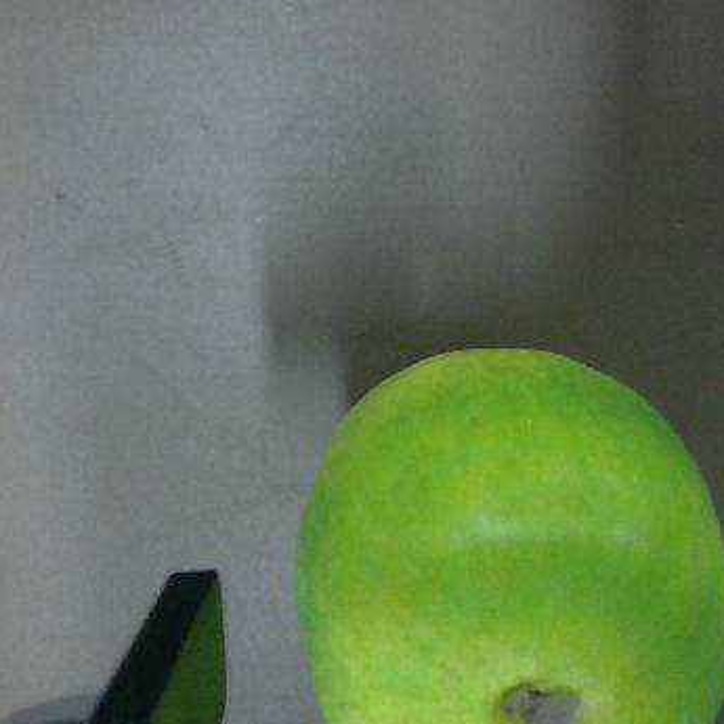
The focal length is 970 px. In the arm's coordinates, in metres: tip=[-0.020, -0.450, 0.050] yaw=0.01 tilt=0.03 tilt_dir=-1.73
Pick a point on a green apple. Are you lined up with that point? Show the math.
Green apple: pixel (513, 571)
Spot straight below the gripper: (513, 587)
Error right in the picture ≈ -0.001 m
Error up in the picture ≈ 0.009 m
Picture right, in the arm's axes = (cos(yaw), sin(yaw)) = (cos(0.01), sin(0.01)) = (1.000, 0.010)
Picture up, in the arm's axes = (-sin(yaw), cos(yaw)) = (-0.010, 1.000)
Move = error right * picture right + error up * picture up = -0.001 * (1.000, 0.010) + 0.009 * (-0.010, 1.000) = (-0.001, 0.009) m
Goal = tip + move = (-0.020, -0.450) + (-0.001, 0.009) = (-0.021, -0.441) m
Length of the move = sqrt((-0.001)^2 + 0.009^2) = 0.009 m
Lined up (within 0.02 m)? 0.009 < 0.02, so yes
